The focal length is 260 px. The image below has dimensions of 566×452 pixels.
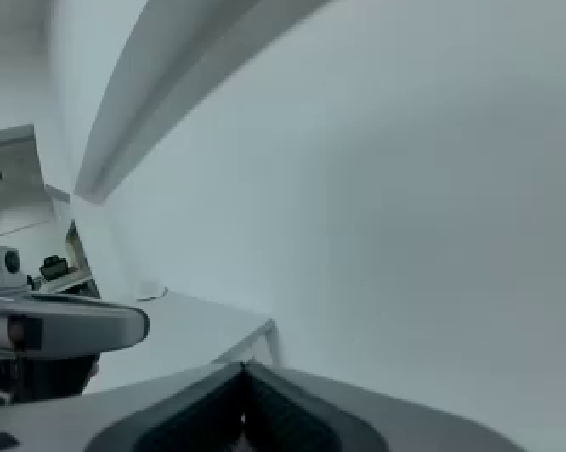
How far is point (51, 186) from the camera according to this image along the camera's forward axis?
1418mm

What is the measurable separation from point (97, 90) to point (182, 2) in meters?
0.440

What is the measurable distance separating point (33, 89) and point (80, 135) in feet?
4.312

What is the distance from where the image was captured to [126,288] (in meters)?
1.693

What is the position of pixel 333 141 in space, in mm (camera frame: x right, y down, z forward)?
(86, -138, 416)

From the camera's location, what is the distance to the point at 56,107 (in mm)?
1358

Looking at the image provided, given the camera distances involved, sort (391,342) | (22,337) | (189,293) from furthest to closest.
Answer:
(189,293) > (391,342) > (22,337)

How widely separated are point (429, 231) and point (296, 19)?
406mm

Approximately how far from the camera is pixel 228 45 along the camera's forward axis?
1.590 ft

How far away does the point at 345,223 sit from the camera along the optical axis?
1.465 feet

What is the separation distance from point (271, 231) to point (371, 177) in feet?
0.836

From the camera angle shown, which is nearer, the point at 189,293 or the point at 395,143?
the point at 395,143

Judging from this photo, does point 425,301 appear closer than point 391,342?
Yes

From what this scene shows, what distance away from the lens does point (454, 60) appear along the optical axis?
27.3cm

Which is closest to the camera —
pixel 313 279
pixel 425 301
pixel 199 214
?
pixel 425 301

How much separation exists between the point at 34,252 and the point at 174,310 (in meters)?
6.241

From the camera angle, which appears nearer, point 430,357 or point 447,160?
point 447,160

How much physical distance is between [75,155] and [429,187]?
156.6cm

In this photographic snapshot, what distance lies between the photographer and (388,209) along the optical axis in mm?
392

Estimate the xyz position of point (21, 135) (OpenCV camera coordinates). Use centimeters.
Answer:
(-207.0, -77.9, 138.6)

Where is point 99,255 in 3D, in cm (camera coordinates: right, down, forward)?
(-136.0, 21.5, 161.0)

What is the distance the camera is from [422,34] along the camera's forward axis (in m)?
0.284

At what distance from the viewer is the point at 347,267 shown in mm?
468
